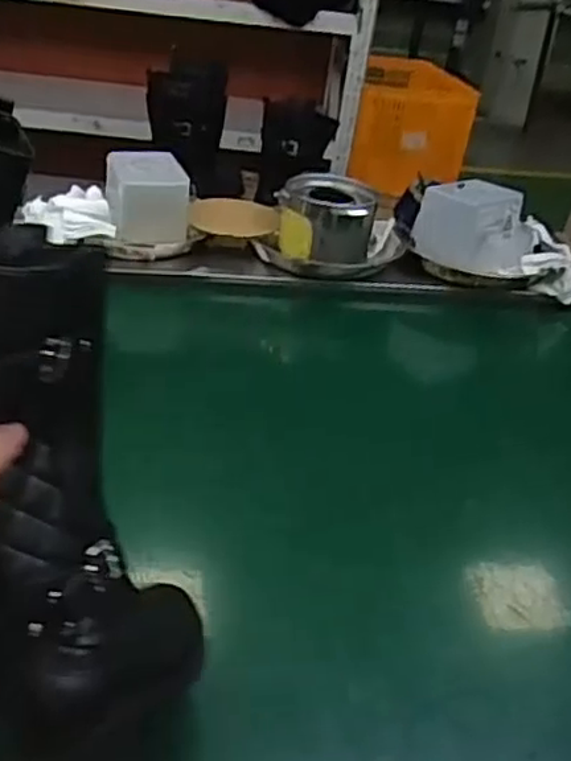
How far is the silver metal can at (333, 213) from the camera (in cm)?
117.5
